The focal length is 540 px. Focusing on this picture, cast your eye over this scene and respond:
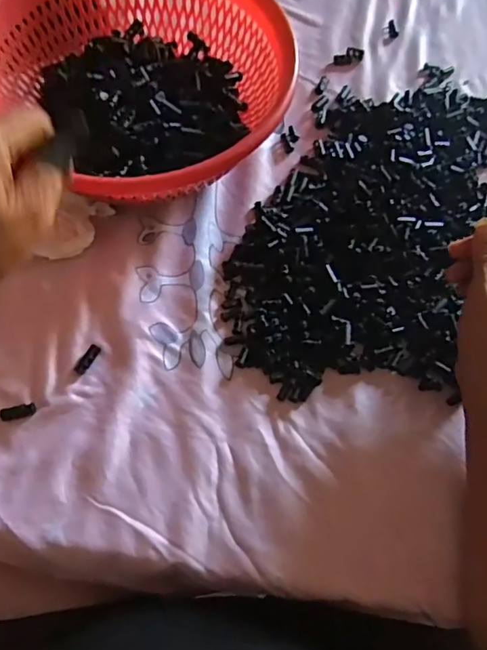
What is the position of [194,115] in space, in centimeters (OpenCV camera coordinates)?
(-4.1, -17.4, 45.0)

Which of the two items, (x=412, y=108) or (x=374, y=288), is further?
(x=412, y=108)

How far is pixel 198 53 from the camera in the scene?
1.700 feet

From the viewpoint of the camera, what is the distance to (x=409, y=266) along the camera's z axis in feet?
1.450

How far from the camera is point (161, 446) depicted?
40.2 centimetres

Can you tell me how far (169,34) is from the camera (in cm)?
51.9

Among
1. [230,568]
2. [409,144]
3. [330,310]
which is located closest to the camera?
[230,568]

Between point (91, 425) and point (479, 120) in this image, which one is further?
point (479, 120)

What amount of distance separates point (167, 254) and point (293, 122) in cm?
18.4

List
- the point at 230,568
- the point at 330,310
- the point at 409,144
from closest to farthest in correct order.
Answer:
the point at 230,568 < the point at 330,310 < the point at 409,144

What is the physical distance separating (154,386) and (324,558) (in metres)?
0.177

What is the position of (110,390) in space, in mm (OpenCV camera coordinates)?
(-103, 51, 415)

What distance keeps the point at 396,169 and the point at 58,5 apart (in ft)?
1.096

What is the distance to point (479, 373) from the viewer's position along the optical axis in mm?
364

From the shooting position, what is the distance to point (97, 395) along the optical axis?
0.414 metres

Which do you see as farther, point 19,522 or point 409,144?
point 409,144

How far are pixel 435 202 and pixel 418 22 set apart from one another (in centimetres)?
24.0

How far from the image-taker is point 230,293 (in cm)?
45.0

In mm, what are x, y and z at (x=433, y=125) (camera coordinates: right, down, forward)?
(173, -182, 492)

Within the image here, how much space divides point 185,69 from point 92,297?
0.707 ft

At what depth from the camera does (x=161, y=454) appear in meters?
0.400

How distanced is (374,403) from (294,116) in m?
0.286

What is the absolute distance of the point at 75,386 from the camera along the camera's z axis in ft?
1.369
